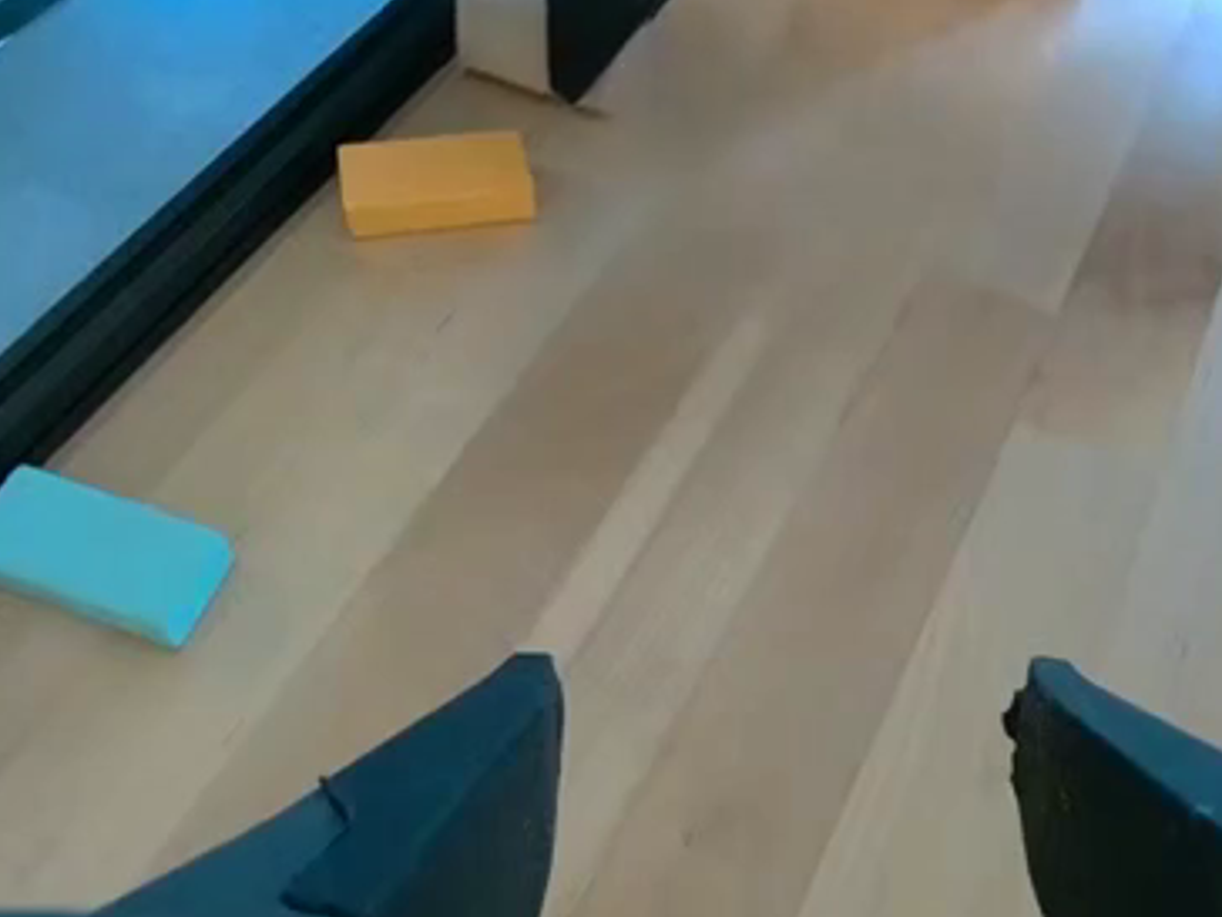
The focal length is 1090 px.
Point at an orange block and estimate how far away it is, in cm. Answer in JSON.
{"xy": [421, 179], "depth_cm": 35.8}
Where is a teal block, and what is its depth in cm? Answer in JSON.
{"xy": [62, 542], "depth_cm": 28.0}
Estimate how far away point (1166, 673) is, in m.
0.302
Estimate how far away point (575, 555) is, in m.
0.305
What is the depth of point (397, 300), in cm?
34.8
